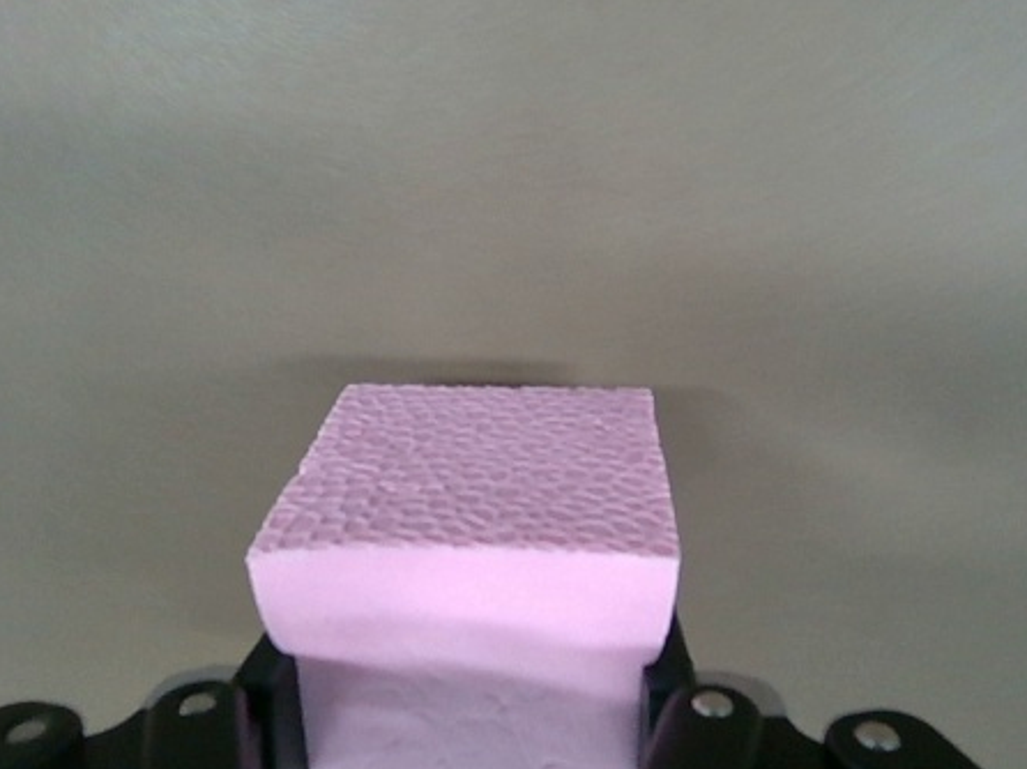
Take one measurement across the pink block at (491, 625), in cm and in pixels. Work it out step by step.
Actual size ≈ 5.5 cm
Edges: (265, 625), (666, 625)
Size in the image = 666 - 265 = 401 px
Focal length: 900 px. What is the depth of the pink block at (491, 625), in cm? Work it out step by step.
Depth = focal length * actual size / size in the image = 900 * 5.5 / 401 = 12.3 cm
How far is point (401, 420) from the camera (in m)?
0.16
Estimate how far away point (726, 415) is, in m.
0.21
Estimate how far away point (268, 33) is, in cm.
19.6
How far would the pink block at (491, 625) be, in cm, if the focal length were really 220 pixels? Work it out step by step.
Depth = focal length * actual size / size in the image = 220 * 5.5 / 401 = 3.0 cm
